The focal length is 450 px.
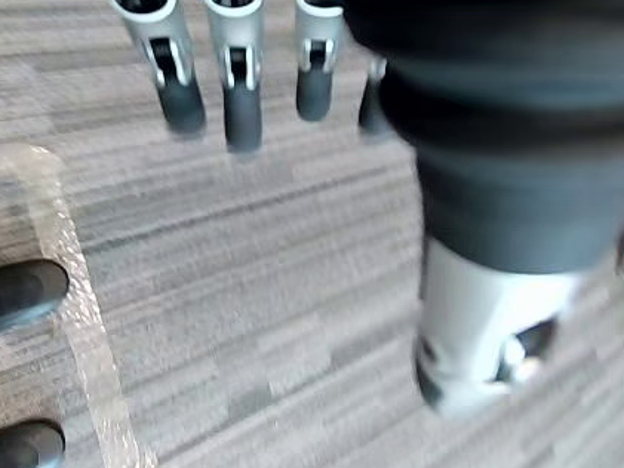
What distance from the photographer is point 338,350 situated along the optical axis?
0.736m

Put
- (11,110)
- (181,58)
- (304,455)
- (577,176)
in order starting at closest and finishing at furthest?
1. (577,176)
2. (181,58)
3. (11,110)
4. (304,455)

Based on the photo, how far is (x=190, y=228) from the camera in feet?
2.007

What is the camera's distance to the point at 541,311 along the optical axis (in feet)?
0.278

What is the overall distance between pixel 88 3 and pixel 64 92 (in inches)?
4.77

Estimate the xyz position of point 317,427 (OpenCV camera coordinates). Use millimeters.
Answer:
(8, 295, 714)

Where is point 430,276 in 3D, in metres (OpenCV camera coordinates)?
(0.024, 0.008, 0.092)

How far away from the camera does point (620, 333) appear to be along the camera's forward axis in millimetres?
1196

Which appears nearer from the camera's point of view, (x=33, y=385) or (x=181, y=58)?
(x=181, y=58)

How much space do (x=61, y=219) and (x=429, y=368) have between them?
1.776 ft

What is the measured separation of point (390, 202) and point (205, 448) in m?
0.482

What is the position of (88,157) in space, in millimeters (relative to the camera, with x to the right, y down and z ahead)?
(-281, -97, 544)

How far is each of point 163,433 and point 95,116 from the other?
1.373 ft

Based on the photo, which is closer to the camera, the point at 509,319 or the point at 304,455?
the point at 509,319

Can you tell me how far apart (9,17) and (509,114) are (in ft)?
2.068

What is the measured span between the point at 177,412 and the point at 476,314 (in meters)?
0.599

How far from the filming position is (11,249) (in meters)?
0.505

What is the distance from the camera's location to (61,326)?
1.751ft

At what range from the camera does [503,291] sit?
0.082 metres

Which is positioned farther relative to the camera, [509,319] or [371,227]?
[371,227]

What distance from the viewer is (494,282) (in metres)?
0.082

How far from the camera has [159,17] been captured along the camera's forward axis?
11.3cm

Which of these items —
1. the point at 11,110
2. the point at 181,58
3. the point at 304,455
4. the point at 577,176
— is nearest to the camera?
the point at 577,176
